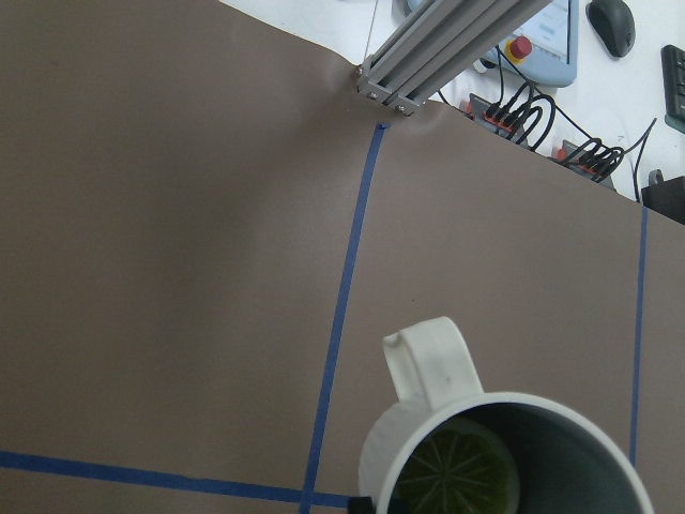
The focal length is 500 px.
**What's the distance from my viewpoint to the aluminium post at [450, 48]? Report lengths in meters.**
About 0.410 m

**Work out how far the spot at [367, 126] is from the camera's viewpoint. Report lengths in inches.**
About 19.3 in

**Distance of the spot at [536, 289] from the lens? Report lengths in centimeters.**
About 55.2 cm

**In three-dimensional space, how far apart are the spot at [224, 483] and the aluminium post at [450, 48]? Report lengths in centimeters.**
About 39.1 cm

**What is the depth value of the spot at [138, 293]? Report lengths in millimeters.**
About 380 mm

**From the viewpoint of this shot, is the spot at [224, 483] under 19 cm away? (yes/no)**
No

